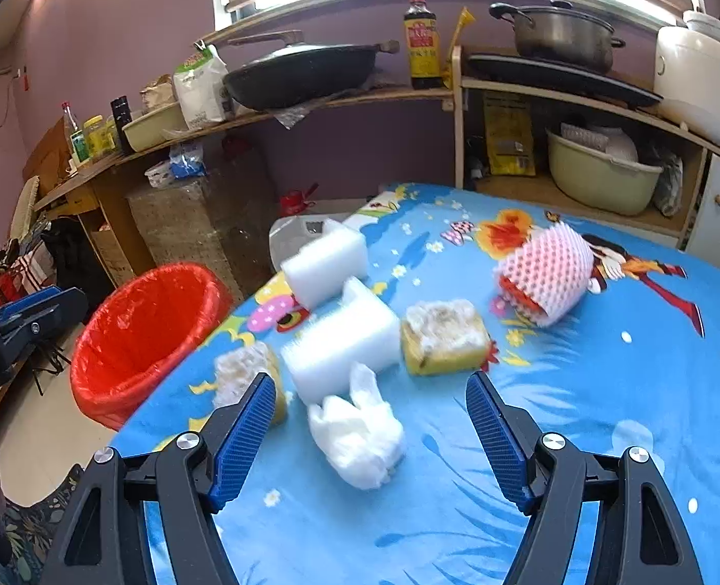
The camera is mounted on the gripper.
farther from camera: the spot at (134, 359) or the spot at (352, 92)?
Answer: spot at (352, 92)
How much distance separates the camera from the dark sauce bottle at pixel (422, 37), in centimeters? Just the number.
Answer: 44.7
Distance from camera: which is greater, the spot at (236, 92) or the spot at (128, 151)?
Answer: spot at (128, 151)
Depth reading at the spot at (378, 337), in centimeters? Just the number.
Answer: 21.3
